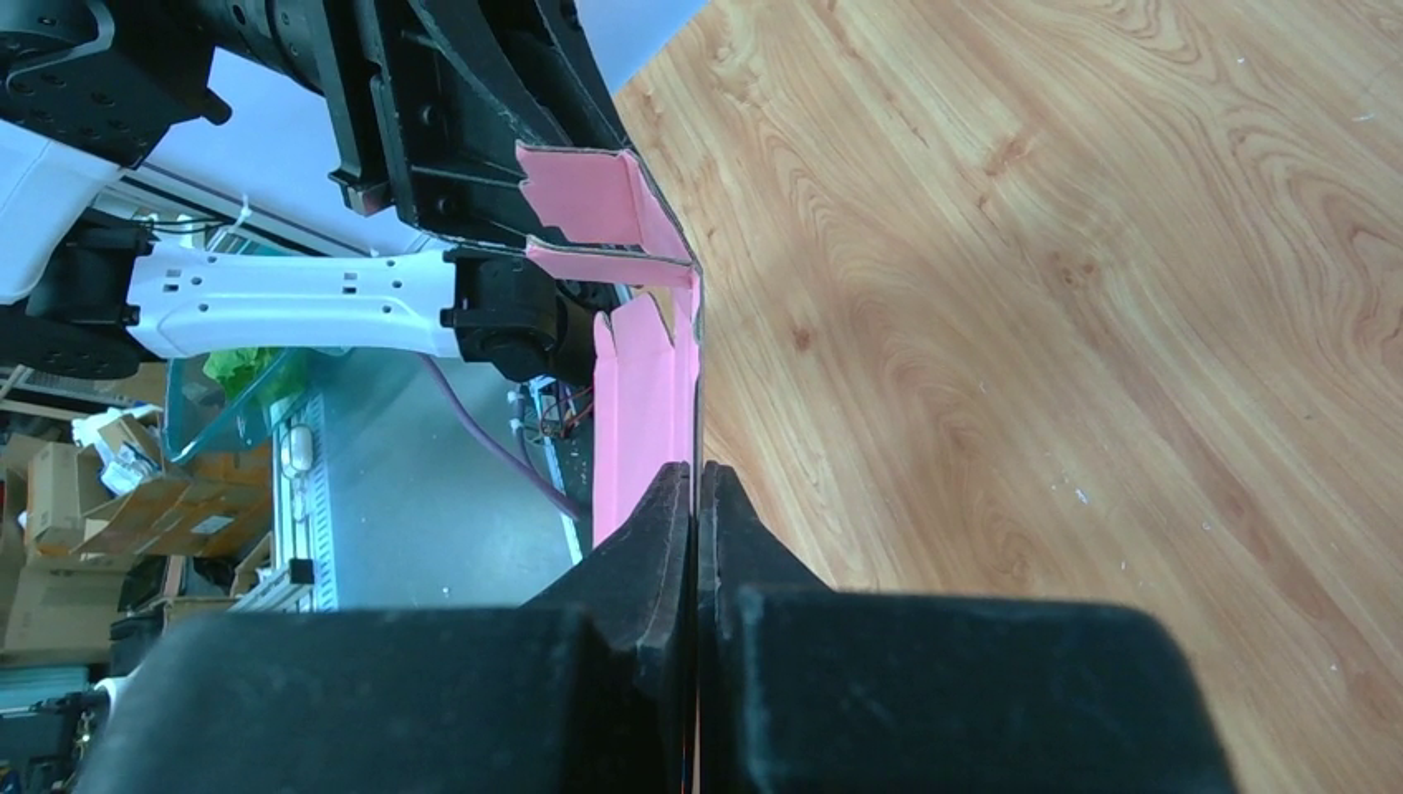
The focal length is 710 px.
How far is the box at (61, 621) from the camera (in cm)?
303.8
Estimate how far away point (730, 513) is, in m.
0.108
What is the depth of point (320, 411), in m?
0.875
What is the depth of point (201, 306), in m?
0.442
